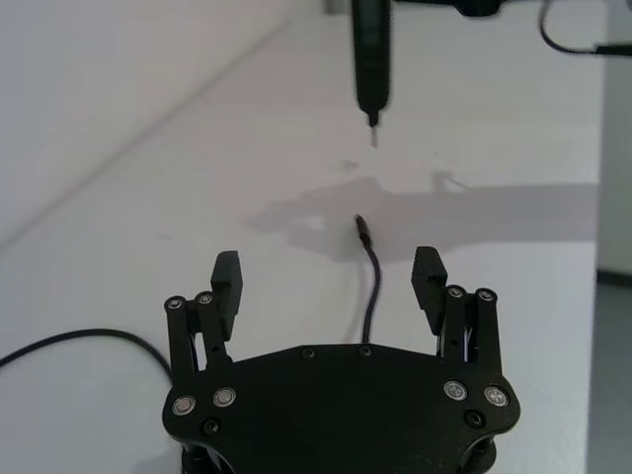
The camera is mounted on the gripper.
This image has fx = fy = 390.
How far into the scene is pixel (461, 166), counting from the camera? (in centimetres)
34.5
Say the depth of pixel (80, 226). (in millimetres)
402
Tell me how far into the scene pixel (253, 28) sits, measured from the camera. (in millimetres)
679
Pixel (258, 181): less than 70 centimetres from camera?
Yes.
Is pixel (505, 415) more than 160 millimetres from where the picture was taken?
No.
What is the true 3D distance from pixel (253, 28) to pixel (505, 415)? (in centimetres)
73.5
